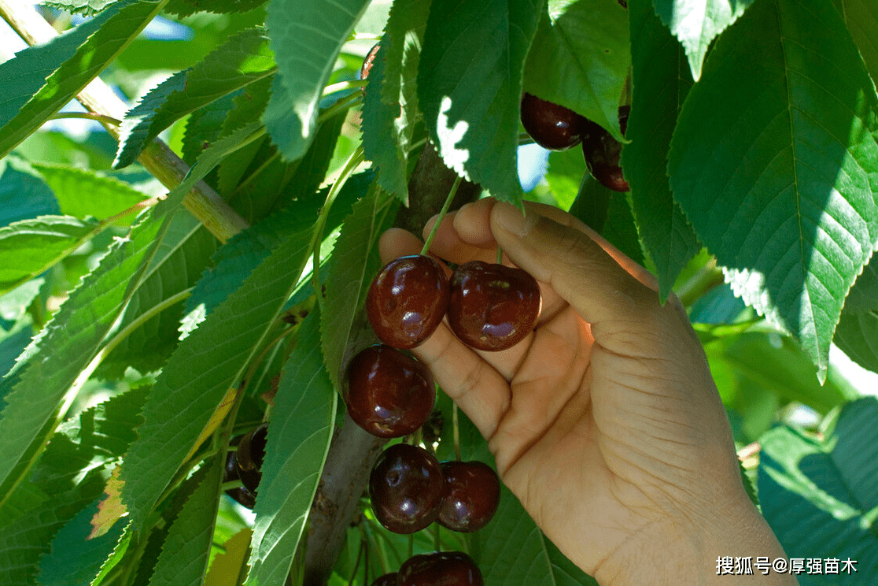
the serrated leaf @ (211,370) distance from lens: 0.343 m
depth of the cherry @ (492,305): 0.334 m
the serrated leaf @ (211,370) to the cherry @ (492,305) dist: 0.089 m
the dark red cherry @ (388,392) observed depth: 0.338 m
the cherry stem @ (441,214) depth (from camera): 0.329 m
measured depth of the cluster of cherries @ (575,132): 0.320 m
